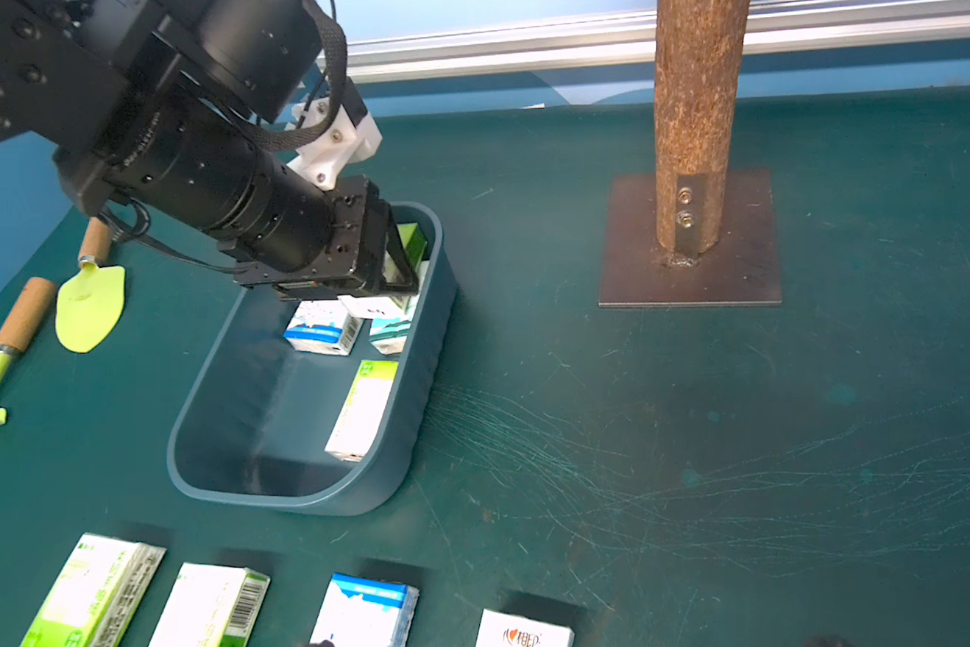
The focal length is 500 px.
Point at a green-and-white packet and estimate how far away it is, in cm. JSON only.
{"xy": [362, 411], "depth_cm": 37.7}
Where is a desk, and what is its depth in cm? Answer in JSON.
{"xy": [847, 438], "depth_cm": 33.5}
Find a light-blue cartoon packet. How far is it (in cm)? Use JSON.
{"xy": [321, 325], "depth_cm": 42.4}
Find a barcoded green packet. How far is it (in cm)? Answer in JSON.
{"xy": [201, 637], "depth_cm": 31.9}
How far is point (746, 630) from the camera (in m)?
0.293
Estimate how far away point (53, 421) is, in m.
0.469
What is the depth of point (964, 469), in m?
0.313
